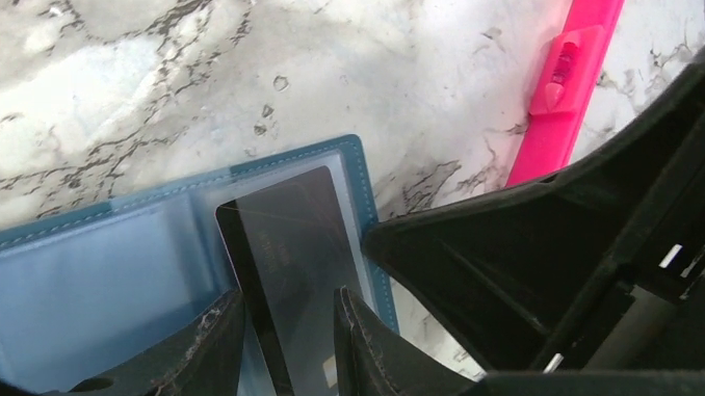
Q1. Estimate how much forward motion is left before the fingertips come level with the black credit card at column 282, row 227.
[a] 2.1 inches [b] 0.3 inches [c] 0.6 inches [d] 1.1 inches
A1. [d]

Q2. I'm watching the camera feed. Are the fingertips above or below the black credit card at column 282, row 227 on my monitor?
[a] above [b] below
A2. [b]

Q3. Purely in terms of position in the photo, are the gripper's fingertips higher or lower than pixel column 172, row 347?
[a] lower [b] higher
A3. [b]

